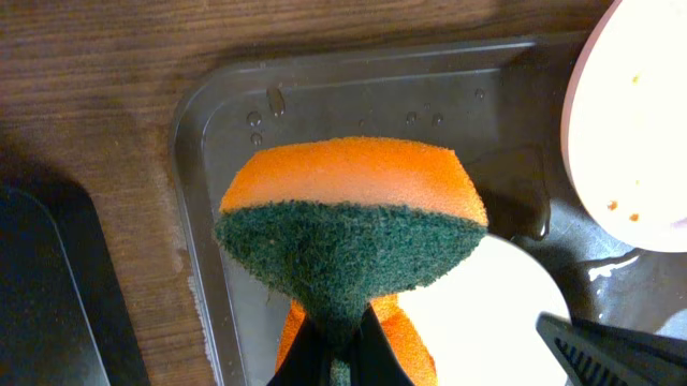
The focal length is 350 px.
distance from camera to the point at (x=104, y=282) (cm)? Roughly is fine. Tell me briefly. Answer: 21 centimeters from the camera.
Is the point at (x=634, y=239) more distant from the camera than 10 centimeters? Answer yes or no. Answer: yes
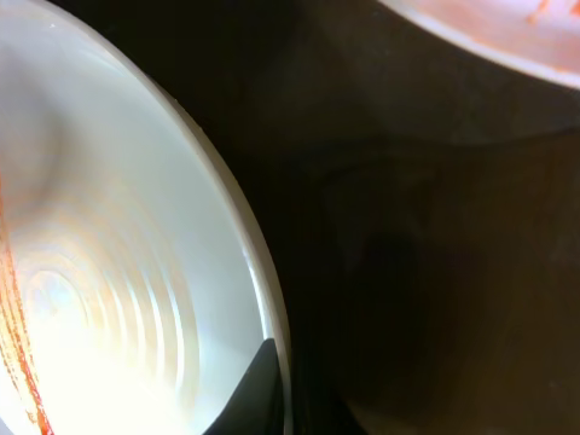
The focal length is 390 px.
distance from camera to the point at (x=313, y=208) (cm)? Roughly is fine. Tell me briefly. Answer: 9 centimeters from the camera.
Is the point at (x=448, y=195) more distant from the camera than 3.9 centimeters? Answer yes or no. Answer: yes
